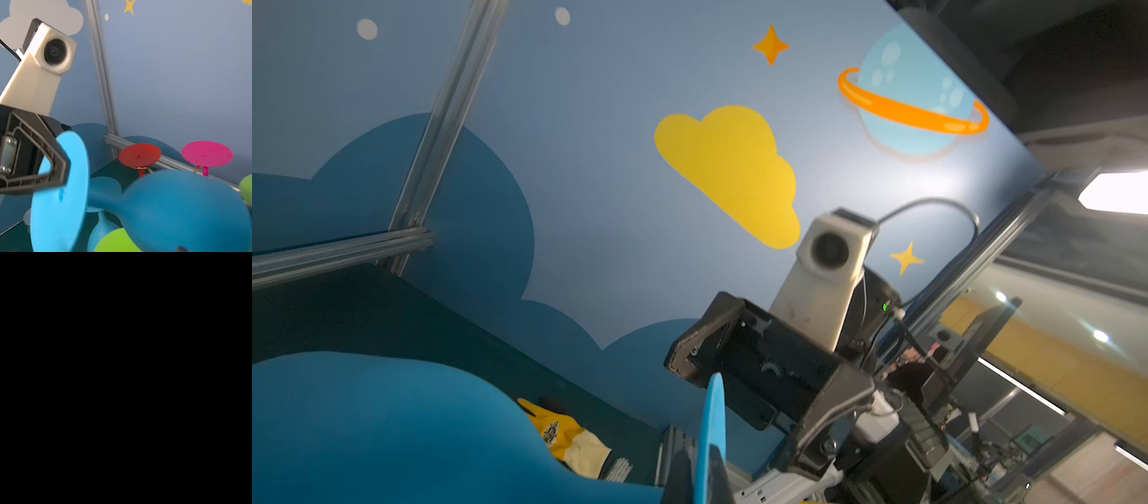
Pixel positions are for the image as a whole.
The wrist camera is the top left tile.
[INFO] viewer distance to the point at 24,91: 7.6 inches
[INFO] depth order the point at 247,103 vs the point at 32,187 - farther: the point at 247,103
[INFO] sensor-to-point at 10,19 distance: 25.4 inches
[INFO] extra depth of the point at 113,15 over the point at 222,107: 5.8 inches
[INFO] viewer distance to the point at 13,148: 6.8 inches
